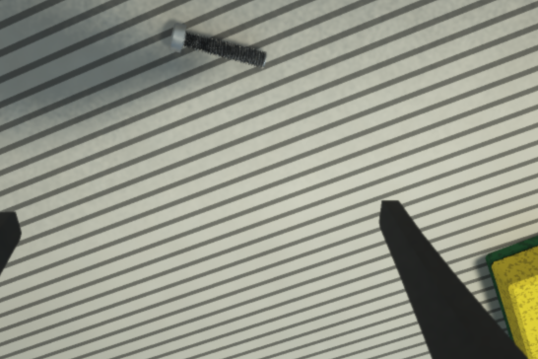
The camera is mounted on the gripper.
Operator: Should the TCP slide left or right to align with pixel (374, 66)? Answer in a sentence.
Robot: In this image, pixel (374, 66) sits on the gripper's right.
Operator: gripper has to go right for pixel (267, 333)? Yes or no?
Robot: Yes.
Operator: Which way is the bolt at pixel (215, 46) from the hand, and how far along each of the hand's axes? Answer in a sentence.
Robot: The fingertips will meet the bolt at pixel (215, 46) after a gripper-frame move of 0.1 cm right, 1.4 cm up and 10.1 cm forward.
